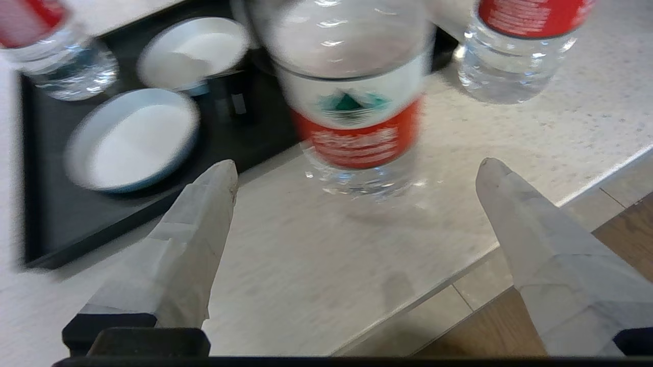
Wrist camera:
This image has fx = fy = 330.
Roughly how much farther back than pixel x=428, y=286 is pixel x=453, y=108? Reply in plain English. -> The range offset of pixel x=453, y=108 beyond pixel x=428, y=286 is 7 cm.
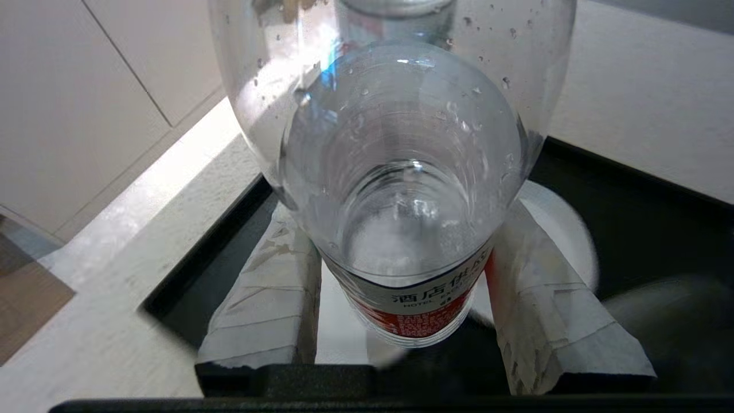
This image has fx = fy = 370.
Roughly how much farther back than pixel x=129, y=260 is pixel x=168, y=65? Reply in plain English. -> The range offset of pixel x=168, y=65 beyond pixel x=129, y=260 is 105 cm.
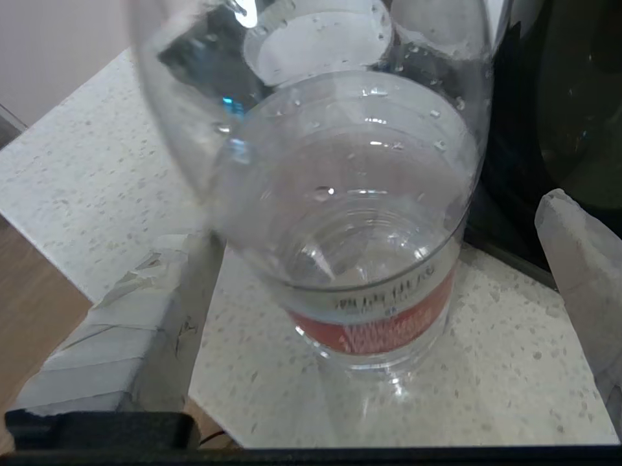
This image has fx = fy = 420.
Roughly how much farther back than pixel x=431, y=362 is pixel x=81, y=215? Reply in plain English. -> The range offset of pixel x=81, y=215 beyond pixel x=431, y=362 is 5 cm.
